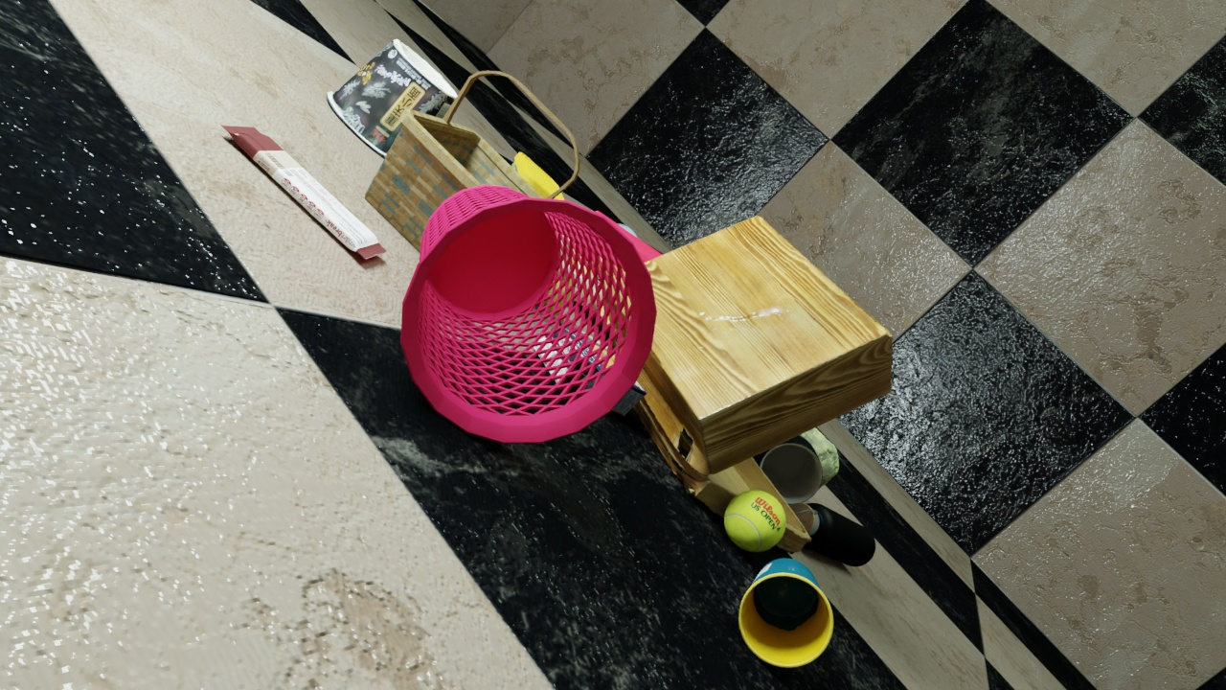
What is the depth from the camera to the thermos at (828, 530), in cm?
119.8
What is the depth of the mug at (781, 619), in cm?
79.1
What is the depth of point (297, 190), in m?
0.749
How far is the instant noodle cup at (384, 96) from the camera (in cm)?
110.6
